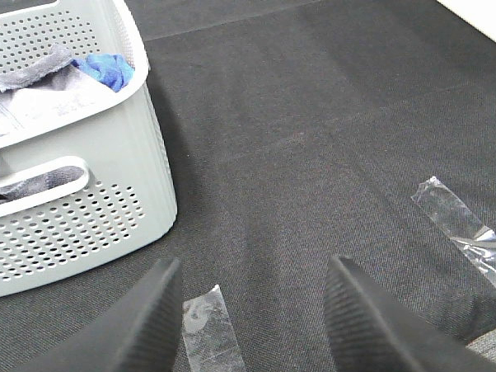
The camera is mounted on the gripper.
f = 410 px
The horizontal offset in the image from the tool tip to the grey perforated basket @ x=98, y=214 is 13.5 centimetres to the left.
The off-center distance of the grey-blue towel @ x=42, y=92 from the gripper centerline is 23.2 centimetres to the left.
